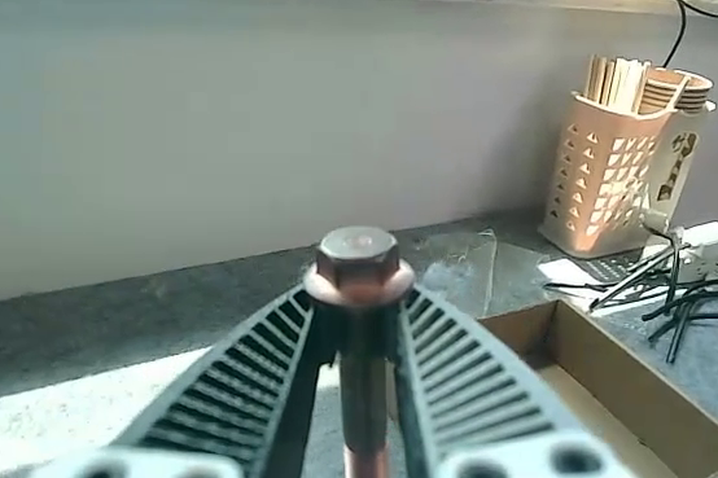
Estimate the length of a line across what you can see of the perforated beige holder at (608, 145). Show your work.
True size ~ 9.2 cm
Edge pixels: (554, 168), (646, 188)
Size in pixels = sqrt((646 - 554)**2 + (188 - 168)**2) = 94 px
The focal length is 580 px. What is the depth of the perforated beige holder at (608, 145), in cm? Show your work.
Depth = focal length * true size / size in pixels = 580 * 9.2 / 94 = 56.8 cm
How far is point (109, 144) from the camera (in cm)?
44.0
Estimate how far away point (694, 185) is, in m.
0.81
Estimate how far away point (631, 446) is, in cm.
37.9
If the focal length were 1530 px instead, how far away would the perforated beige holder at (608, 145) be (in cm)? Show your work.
Depth = focal length * true size / size in pixels = 1530 * 9.2 / 94 = 149.7 cm
